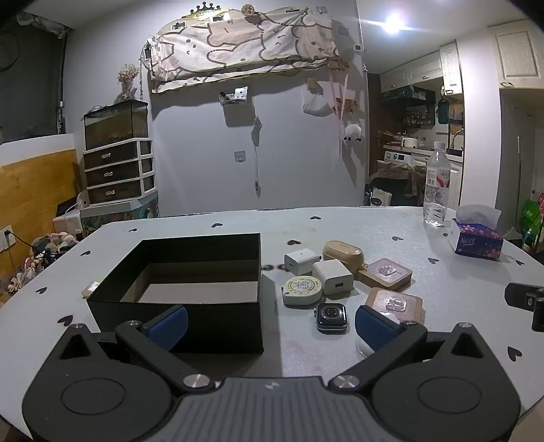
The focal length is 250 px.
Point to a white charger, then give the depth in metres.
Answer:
(301, 261), 0.388 metres

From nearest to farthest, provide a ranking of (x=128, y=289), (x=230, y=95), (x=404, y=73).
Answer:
(x=128, y=289)
(x=230, y=95)
(x=404, y=73)

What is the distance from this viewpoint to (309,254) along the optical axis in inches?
15.89

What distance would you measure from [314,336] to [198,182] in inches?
46.09

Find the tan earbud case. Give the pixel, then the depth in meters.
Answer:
(343, 252), 0.385 meters

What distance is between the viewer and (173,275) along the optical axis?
39.4 centimetres

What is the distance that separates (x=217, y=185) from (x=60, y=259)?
91.3 centimetres

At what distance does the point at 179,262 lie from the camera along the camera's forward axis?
1.288ft

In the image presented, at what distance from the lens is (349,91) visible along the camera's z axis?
107.5 cm

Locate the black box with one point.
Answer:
(190, 306)

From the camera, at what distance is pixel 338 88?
41.86 inches

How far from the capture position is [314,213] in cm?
69.6

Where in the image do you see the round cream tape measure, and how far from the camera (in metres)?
[303, 289], 0.333 metres

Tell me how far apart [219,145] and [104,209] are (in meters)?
0.65

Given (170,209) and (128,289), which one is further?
(170,209)

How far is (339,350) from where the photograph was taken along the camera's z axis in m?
0.25

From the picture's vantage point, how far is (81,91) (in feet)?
3.18

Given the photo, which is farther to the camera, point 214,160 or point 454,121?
point 454,121

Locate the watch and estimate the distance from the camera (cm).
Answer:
[332, 316], 28.4 cm

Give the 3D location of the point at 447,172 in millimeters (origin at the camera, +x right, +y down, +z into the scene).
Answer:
(455, -195, 523)

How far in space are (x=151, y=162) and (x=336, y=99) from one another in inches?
39.35

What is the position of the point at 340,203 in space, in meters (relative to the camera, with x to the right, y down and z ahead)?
(0.372, -0.241, 1.326)
